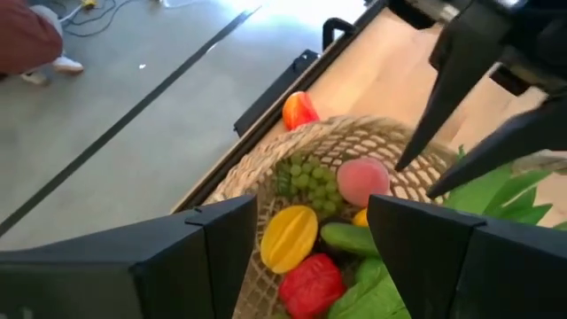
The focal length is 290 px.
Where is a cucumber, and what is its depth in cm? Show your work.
Location: (349, 238)
Opposite edges: (348, 252), (352, 225)
Apparent size = sqrt((352 - 348)^2 + (252 - 225)^2) = 27 px
Physical size: about 3.3 cm
Distance from the camera = focal length * physical size / apparent size = 290 * 3.3 / 27 = 35.4 cm
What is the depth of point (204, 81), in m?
1.714
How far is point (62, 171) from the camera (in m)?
1.520
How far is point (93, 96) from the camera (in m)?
1.748
